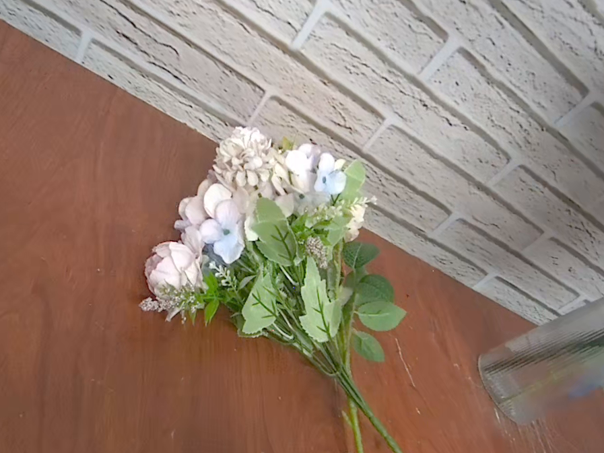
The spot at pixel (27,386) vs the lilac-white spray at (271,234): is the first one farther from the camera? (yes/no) No.
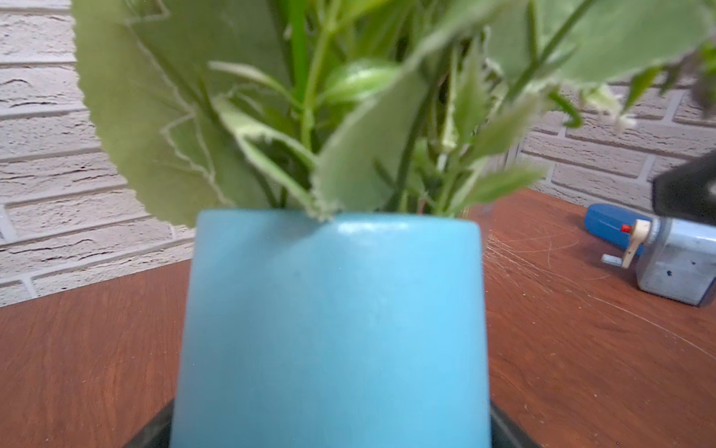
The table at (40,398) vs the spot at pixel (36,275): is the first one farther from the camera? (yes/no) No.
